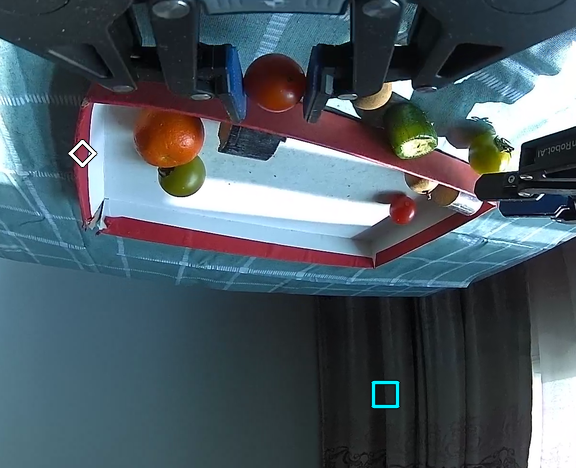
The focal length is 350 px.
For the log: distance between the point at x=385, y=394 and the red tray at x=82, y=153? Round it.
113cm.
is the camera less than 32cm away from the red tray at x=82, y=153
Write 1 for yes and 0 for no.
1
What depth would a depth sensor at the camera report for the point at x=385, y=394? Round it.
106cm.
